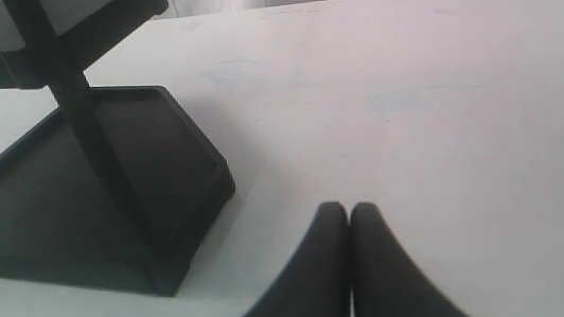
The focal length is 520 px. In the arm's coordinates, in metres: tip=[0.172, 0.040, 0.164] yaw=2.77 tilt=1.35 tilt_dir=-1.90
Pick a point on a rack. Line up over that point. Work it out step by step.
Rack: pixel (97, 159)
Spot straight below the gripper: below the picture
Offset right in the picture ≈ -0.125 m
Offset up in the picture ≈ 0.115 m
Picture right, in the arm's axes = (cos(yaw), sin(yaw)) = (cos(2.77), sin(2.77)) = (-0.932, 0.363)
Picture up, in the arm's axes = (-sin(yaw), cos(yaw)) = (-0.363, -0.932)
Move = offset right × picture right + offset up × picture up = -0.125 × (-0.932, 0.363) + 0.115 × (-0.363, -0.932) = (0.075, -0.153) m
Goal = tip + move = (0.172, 0.040) + (0.075, -0.153) = (0.247, -0.113) m
Distance to move = √(0.075² + (-0.153)²) = 0.170 m
Lined up to begin with (within 0.02 m)? 0.170 ≥ 0.02, so no
